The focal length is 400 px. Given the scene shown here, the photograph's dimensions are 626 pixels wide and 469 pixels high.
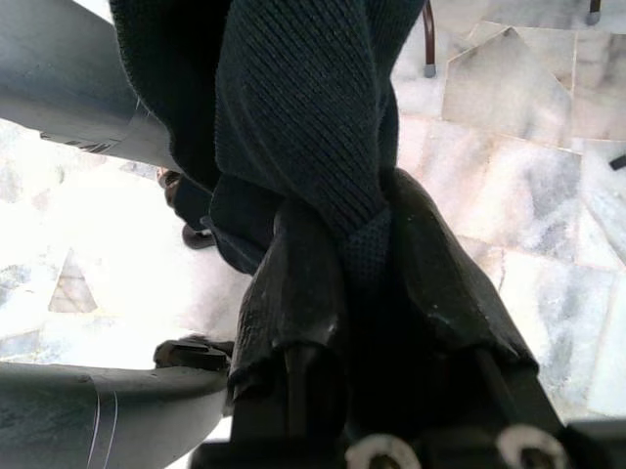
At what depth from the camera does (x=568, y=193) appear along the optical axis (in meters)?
0.879

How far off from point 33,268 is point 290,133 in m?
0.967

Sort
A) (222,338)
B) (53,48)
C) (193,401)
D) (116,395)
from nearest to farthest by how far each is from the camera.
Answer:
(53,48)
(116,395)
(193,401)
(222,338)

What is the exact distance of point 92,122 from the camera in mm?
240

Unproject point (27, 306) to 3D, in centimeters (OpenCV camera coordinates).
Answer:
(-58.1, 15.2, 80.5)

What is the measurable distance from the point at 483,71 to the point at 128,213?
35.23 inches

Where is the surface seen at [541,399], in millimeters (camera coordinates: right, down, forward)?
(44, 32, 75)

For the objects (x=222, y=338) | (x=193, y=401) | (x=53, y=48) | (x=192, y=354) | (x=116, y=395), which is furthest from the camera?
(x=222, y=338)

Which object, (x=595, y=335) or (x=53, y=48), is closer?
(x=53, y=48)

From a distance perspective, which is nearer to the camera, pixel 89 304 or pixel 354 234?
pixel 354 234

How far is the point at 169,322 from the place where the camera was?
0.796 m

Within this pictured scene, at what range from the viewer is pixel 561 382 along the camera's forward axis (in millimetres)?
773

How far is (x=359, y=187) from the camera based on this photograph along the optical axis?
6.3 cm

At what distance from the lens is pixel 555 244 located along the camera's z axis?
2.781 ft

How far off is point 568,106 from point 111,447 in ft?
3.595

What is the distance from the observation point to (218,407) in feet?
1.258

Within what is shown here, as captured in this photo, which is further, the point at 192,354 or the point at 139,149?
the point at 192,354

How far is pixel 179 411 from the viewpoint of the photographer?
31.6 centimetres

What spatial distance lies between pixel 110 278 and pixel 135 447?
63.7cm

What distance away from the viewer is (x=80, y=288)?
81.9 cm

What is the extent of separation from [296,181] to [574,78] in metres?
1.159

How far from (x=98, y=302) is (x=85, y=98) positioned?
699mm

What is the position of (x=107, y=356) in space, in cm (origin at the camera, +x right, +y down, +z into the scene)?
(-40.7, 24.6, 78.2)
